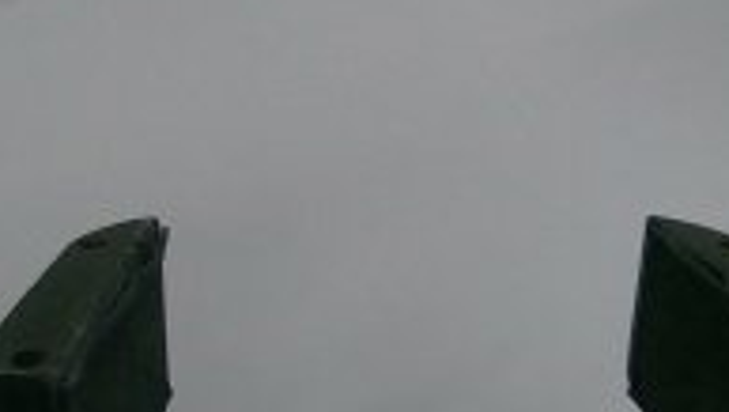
Query: farther from camera: pixel (421, 43) than pixel (587, 247)?
Result: Yes.
Query: How far is pixel (16, 179) from where the picture was taken? Report lengths in meters. Reply in plain English.
Result: The photo places pixel (16, 179) at a depth of 0.191 meters.
Query: Checking: how far is pixel (258, 281) from pixel (421, 43)? Report lengths in meters. Reply in plain English.
Result: A string stretched from pixel (258, 281) to pixel (421, 43) would measure 0.095 meters.
Query: Pixel (258, 281) or pixel (628, 122), which one's closer? Reply in plain English.
Result: Weighing pixel (628, 122) against pixel (258, 281) for camera distance, the nearer is pixel (258, 281).
Query: What is the Euclidean distance between pixel (628, 122) and pixel (530, 213)? Report lengths in meters. Reply in plain English.
Result: Taking depth into account, pixel (628, 122) and pixel (530, 213) are 0.045 meters apart.
Query: How far off is pixel (587, 247) from pixel (54, 175)? Report lengths in meters. Reply in plain English.
Result: The Euclidean distance from pixel (54, 175) to pixel (587, 247) measures 0.126 meters.
Query: Camera distance of pixel (54, 175)? Report lengths in meters. Reply in plain English.
Result: The distance from the camera to pixel (54, 175) is 0.193 meters.
Query: Estimate the distance between the camera and pixel (530, 213). Report lengths in meters. Reply in plain English.
Result: The camera sees pixel (530, 213) at a depth of 0.196 meters.
